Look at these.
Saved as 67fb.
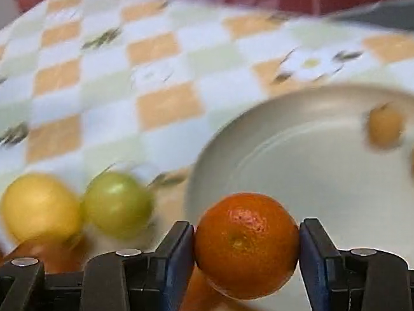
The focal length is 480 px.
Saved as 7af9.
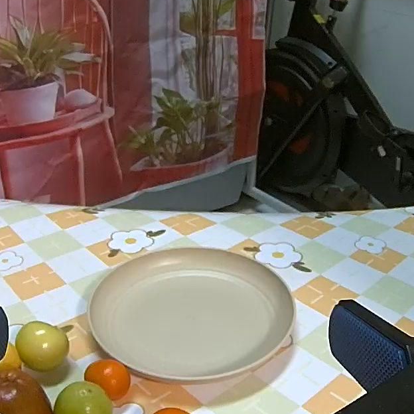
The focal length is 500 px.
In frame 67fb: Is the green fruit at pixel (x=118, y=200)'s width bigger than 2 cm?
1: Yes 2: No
1
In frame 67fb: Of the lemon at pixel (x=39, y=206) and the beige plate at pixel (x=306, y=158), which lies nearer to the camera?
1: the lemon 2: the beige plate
1
